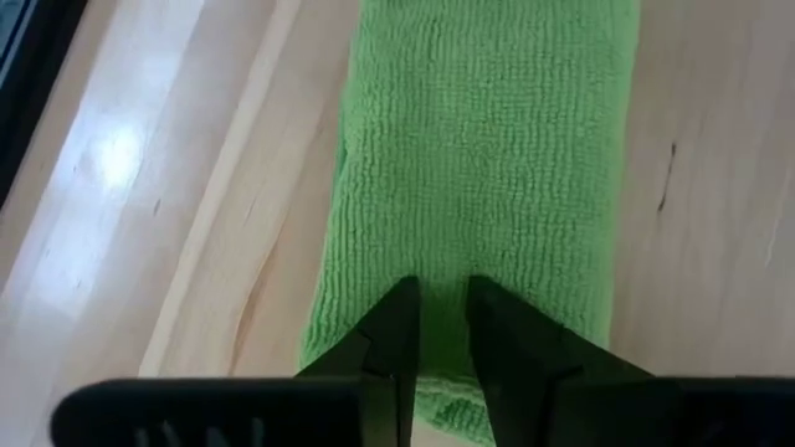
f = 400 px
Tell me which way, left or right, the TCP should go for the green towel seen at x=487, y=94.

right

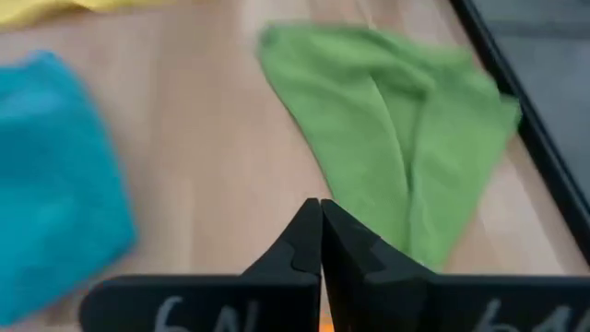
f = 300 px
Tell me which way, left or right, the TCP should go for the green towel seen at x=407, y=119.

right

